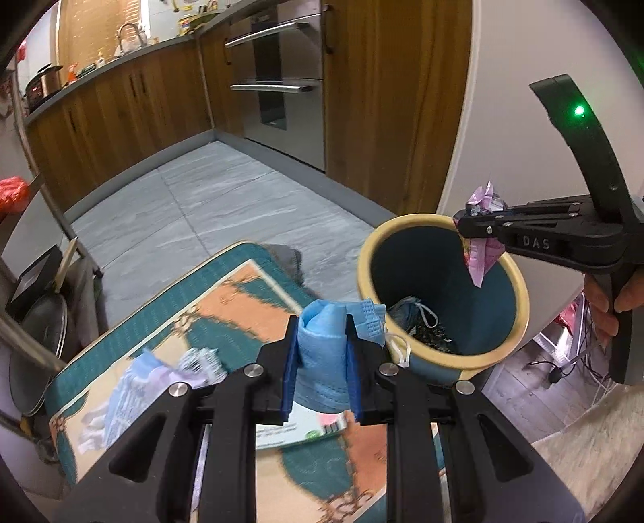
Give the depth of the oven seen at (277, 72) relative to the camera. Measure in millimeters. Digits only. 643
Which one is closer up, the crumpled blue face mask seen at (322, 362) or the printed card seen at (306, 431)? crumpled blue face mask
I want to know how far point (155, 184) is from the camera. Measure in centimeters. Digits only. 108.1
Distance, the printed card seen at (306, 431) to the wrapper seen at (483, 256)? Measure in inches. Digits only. 8.6
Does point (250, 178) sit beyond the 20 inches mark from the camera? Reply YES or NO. YES.
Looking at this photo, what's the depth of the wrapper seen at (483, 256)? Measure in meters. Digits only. 0.173
